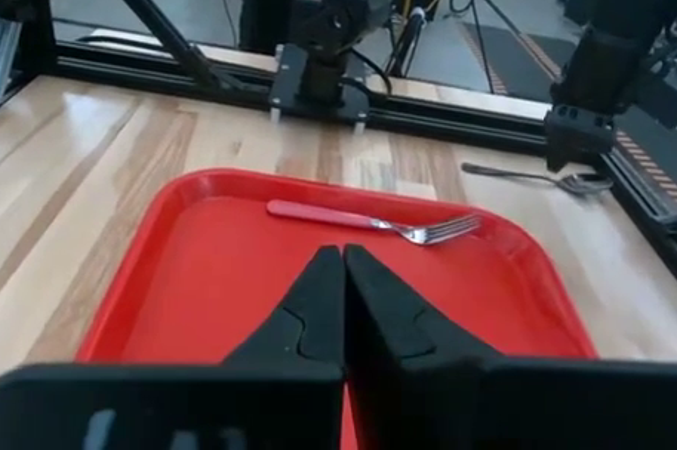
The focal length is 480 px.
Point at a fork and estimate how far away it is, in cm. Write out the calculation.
Pixel: (433, 234)
Endpoints: (296, 218), (471, 231)
Size in pixels = √((471 − 296)² + (231 − 218)²) = 175 px
True size ≈ 16.9 cm
Distance = focal length × true size ÷ size in pixels = 480 × 16.9 ÷ 175 = 46.4 cm
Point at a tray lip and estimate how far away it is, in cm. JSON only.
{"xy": [91, 344], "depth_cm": 28.6}
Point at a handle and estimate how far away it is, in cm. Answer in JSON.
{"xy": [280, 207], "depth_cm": 45.3}
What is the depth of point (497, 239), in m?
0.459
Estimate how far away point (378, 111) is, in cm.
61.5
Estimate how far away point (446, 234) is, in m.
0.454
